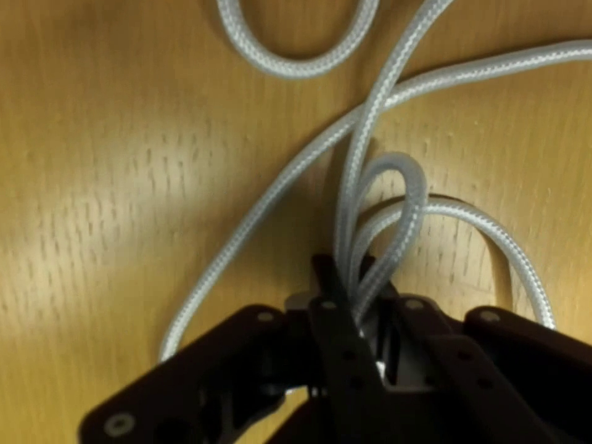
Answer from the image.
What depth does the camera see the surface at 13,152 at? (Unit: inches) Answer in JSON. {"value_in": 5.9}
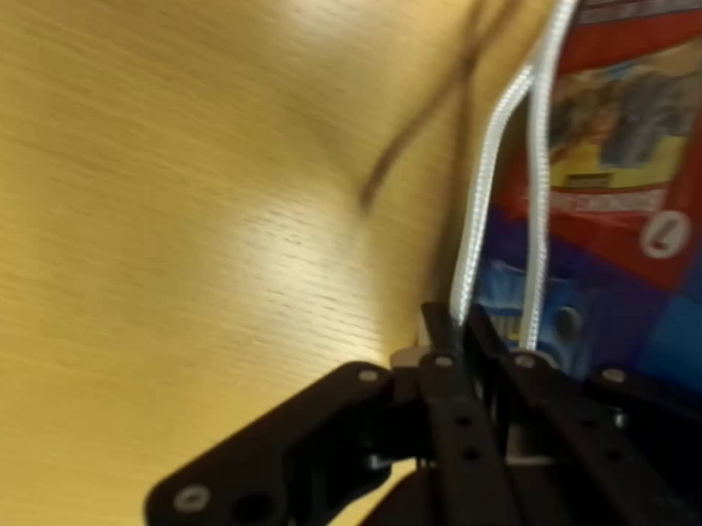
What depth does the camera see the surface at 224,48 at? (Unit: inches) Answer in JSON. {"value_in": 8.3}
